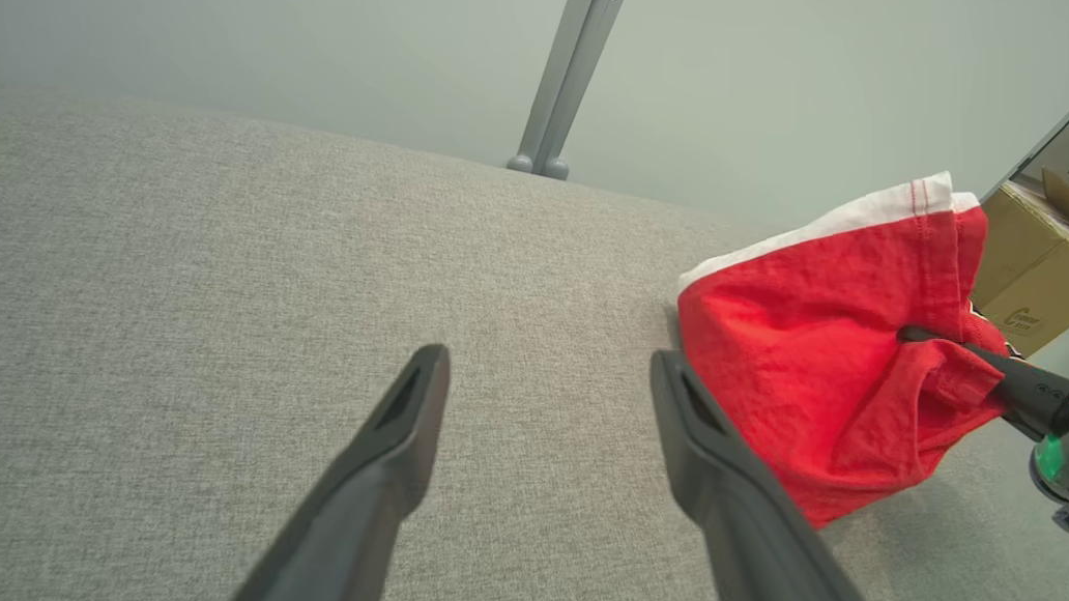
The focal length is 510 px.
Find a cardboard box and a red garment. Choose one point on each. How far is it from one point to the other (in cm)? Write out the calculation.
Cardboard box: at (1061, 262), depth ≈ 87.4 cm
Red garment: at (849, 404), depth ≈ 25.7 cm
Offset across the image ≈ 81.9 cm
Depth offset = 87.4 − 25.7 = 61.7 cm
Total distance = √(offset across the image² + depth offset²) = √(81.9² + 61.7²) = 102.5 cm
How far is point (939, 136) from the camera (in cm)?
78.5
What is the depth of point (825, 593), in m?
0.062
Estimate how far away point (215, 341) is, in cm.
21.0
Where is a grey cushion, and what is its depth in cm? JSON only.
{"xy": [168, 278], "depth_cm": 22.3}
